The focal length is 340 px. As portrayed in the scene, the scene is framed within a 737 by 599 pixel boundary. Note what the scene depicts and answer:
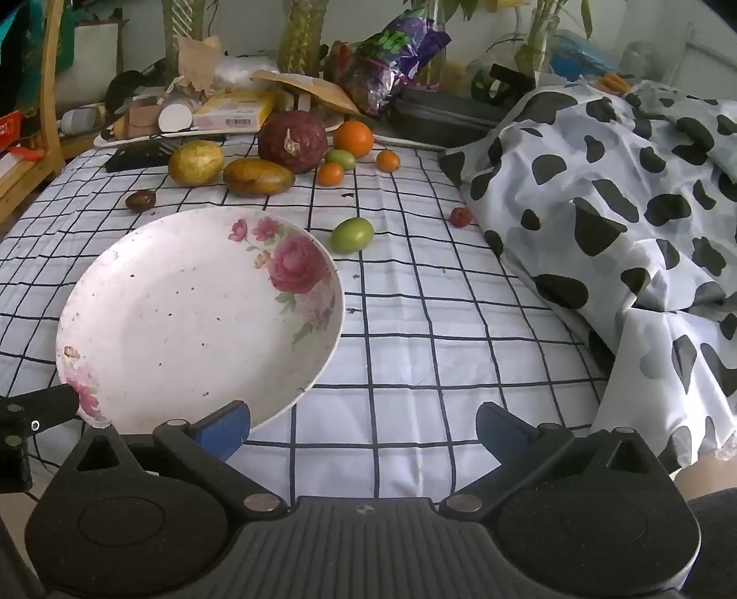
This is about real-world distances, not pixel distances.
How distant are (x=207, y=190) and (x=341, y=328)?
25.4cm

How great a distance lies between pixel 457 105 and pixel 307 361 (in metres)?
0.436

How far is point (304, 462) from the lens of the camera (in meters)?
0.178

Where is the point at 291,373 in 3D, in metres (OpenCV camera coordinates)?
(-0.043, 0.031, 0.196)

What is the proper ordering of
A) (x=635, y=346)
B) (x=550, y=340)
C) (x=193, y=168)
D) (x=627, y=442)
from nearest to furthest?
(x=627, y=442) < (x=635, y=346) < (x=550, y=340) < (x=193, y=168)

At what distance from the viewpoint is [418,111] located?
0.404 metres

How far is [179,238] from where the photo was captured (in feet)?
0.820

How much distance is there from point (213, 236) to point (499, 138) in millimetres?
351

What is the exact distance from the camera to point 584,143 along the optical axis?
338mm

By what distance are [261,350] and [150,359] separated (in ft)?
0.254

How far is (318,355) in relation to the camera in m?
0.195

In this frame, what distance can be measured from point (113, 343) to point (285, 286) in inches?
5.31

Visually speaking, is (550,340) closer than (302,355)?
No

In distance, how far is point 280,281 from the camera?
9.81 inches

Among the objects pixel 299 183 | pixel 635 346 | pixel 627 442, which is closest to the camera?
pixel 627 442

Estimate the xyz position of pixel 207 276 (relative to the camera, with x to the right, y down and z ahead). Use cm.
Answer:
(-12.2, -3.4, 24.5)

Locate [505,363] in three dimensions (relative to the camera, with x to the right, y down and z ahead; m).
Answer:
(0.103, 0.032, 0.239)

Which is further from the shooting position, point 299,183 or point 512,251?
point 299,183

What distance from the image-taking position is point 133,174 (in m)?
0.343

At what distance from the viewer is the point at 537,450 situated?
73mm

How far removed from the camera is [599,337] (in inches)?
9.73

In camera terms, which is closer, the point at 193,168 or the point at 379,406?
the point at 379,406

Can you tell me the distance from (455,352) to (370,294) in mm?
78
